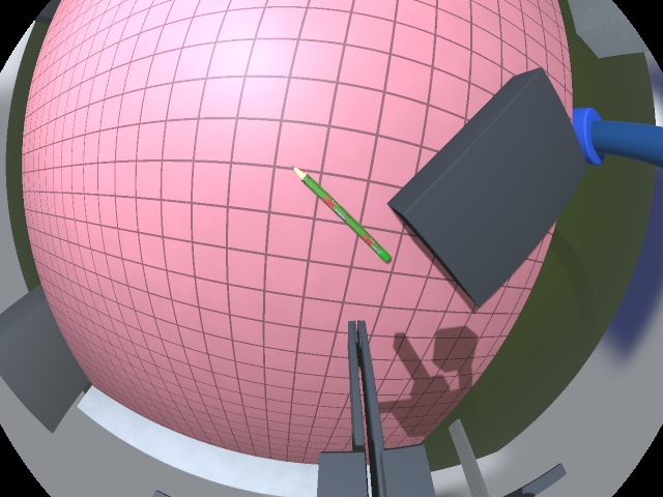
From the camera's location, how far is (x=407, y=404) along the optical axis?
13.10 inches

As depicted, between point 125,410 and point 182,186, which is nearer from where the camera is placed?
point 182,186

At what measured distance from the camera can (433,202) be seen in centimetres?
16.1

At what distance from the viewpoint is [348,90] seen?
0.176m

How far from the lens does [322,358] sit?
28.2cm

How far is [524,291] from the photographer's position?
10.04 inches

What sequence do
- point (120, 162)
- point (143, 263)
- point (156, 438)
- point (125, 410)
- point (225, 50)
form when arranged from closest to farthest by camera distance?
1. point (225, 50)
2. point (120, 162)
3. point (143, 263)
4. point (156, 438)
5. point (125, 410)

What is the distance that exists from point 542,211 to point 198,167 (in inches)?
13.61

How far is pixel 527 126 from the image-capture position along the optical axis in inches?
5.31

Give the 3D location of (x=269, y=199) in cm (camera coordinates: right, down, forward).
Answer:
(-5.8, -4.6, 21.1)

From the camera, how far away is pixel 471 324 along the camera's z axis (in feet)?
0.885

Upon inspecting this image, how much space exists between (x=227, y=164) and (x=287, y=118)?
7.1 centimetres

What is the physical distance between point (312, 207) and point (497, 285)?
0.653 ft

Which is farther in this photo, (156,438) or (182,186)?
(156,438)

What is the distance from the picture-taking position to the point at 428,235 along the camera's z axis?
0.171 m

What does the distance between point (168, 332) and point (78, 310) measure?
0.298 m

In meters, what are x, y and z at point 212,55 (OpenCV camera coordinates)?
(-0.119, -0.193, 0.155)
